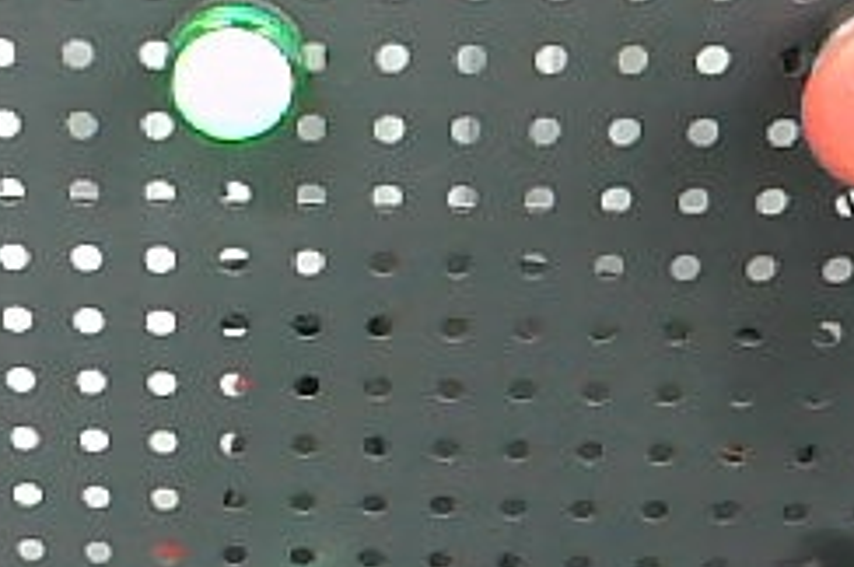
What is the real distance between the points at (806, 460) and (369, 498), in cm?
9.9
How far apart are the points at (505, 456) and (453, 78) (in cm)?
9.2
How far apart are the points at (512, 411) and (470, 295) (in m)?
0.031
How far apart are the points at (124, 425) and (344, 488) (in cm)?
5.2
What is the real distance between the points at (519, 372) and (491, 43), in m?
0.077
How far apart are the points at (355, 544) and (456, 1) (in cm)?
13.3
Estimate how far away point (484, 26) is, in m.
0.339
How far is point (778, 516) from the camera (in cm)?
39.2
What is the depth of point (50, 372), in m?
0.381
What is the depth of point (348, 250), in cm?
36.3
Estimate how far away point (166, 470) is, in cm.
39.2
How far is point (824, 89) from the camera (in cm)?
32.1
